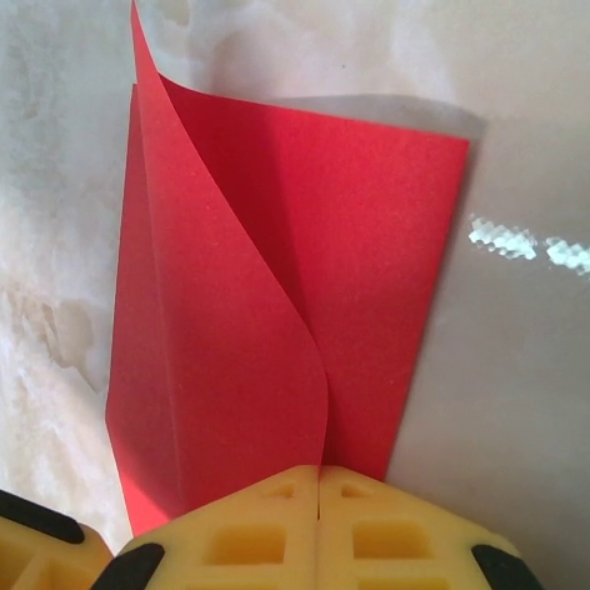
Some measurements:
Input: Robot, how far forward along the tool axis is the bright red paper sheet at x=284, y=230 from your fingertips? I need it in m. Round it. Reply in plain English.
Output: The forward offset of the bright red paper sheet at x=284, y=230 from the gripper's fingertips along the gripper's axis is 0.02 m.
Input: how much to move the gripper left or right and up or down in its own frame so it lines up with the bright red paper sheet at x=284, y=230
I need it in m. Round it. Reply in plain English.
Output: The alignment correction needed for the bright red paper sheet at x=284, y=230 in the gripper's frame is 0.01 m left and 0.05 m up.
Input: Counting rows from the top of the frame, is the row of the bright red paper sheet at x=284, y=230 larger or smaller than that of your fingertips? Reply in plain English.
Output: The row number is smaller for the bright red paper sheet at x=284, y=230.
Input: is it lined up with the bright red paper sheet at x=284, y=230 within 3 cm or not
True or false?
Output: False
